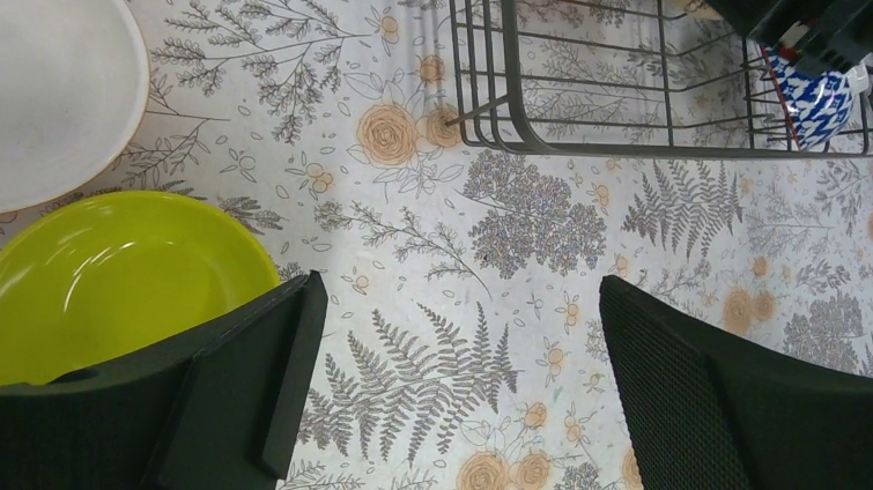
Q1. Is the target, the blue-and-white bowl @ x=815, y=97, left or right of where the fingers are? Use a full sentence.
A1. Compared with the jaws, the blue-and-white bowl is off to the right.

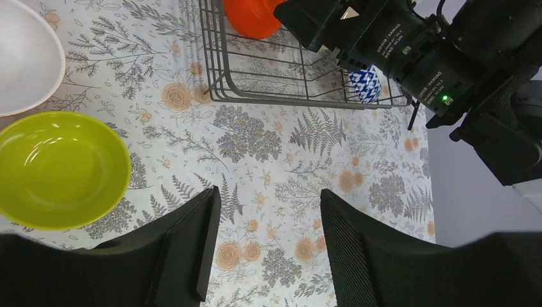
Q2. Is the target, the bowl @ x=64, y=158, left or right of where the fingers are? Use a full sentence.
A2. Compared with the jaws, the bowl @ x=64, y=158 is off to the left.

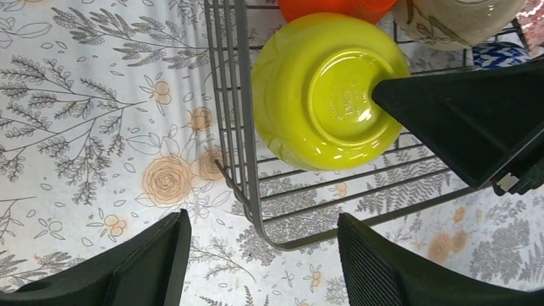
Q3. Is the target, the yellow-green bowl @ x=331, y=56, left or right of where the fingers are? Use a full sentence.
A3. Compared with the jaws, the yellow-green bowl @ x=331, y=56 is off to the right.

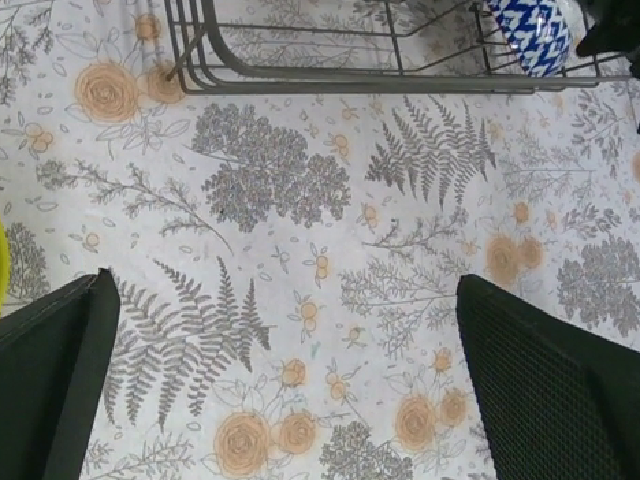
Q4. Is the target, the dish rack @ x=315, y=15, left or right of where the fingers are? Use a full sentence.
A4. Compared with the jaws, the dish rack is off to the right.

